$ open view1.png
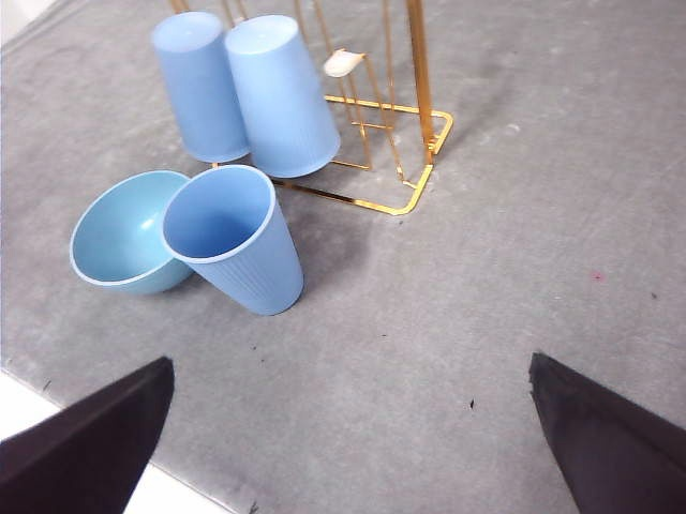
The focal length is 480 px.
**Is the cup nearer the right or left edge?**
Left.

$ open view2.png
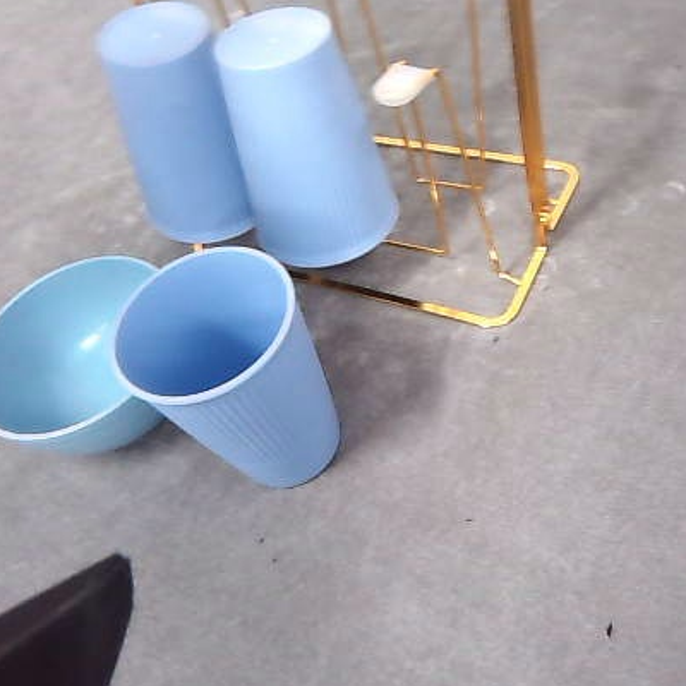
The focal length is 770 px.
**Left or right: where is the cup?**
Left.

